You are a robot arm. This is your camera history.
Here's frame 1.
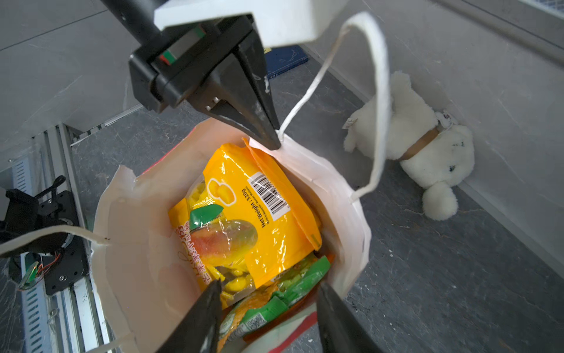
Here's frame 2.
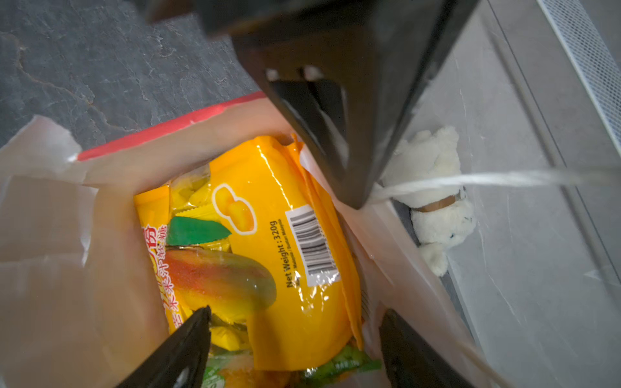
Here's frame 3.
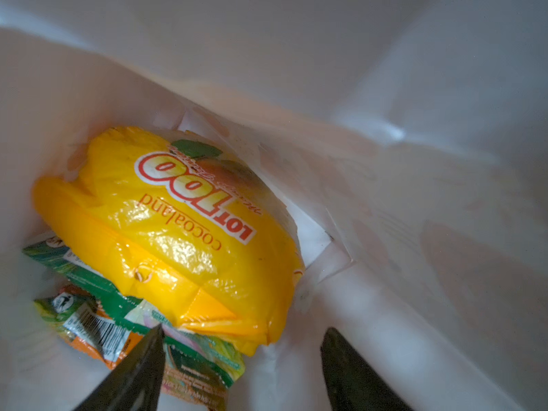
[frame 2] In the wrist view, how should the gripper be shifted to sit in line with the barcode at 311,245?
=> right 1.0 cm, up 0.6 cm
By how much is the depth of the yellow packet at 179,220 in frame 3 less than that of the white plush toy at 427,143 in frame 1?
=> 27.6 cm
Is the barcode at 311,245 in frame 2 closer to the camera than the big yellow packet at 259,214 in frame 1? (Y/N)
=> Y
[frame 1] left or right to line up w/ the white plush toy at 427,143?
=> right
